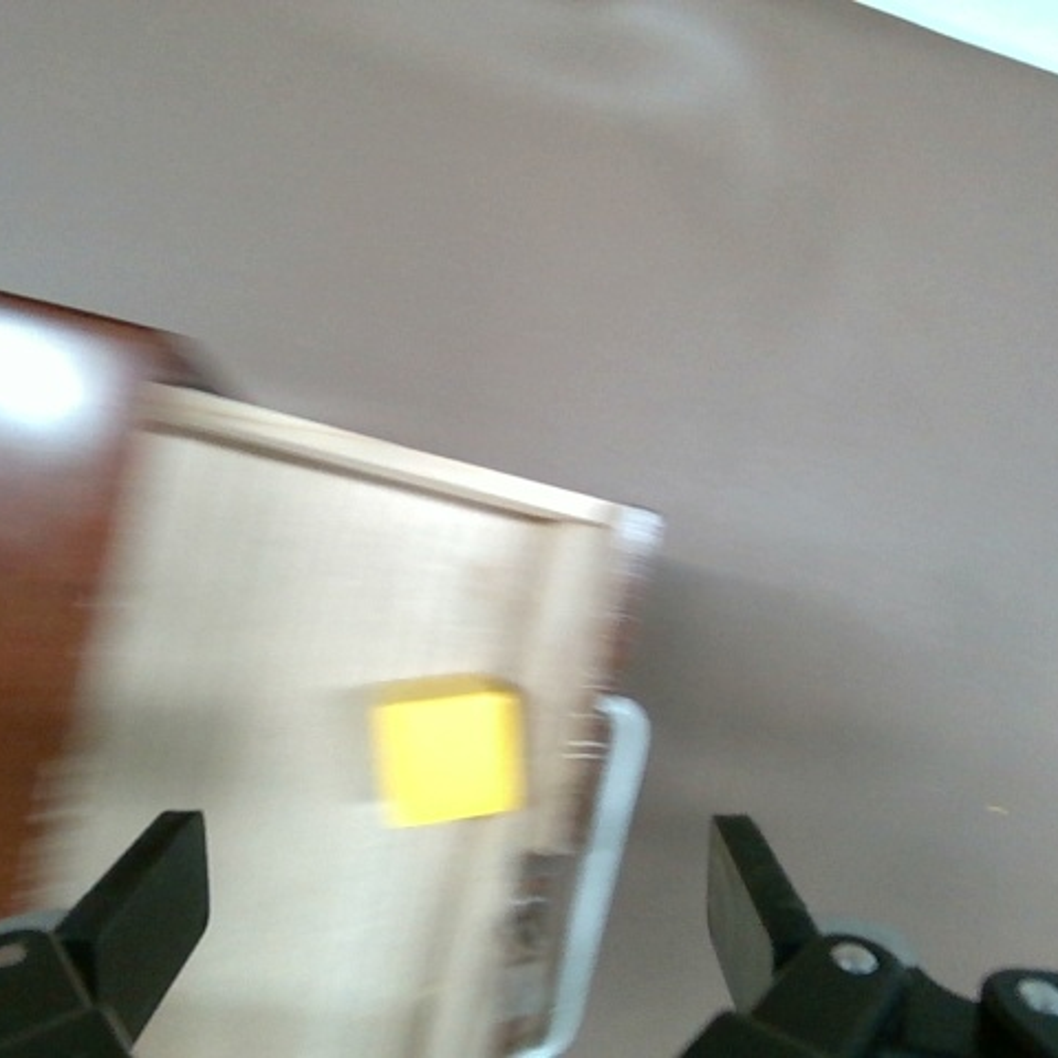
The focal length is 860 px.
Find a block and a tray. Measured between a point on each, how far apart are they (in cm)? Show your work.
Block: at (448, 748), depth ≈ 35.5 cm
Tray: at (263, 640), depth ≈ 36.5 cm
Gap in the image plane ≈ 9.1 cm
Depth gap = 36.5 - 35.5 = 1.0 cm
Distance = √(gap in the image plane² + depth gap²) = √(9.1² + 1.0²) = 9.2 cm
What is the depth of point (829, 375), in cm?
53.0
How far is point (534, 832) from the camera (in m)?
0.338
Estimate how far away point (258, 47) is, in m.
0.478
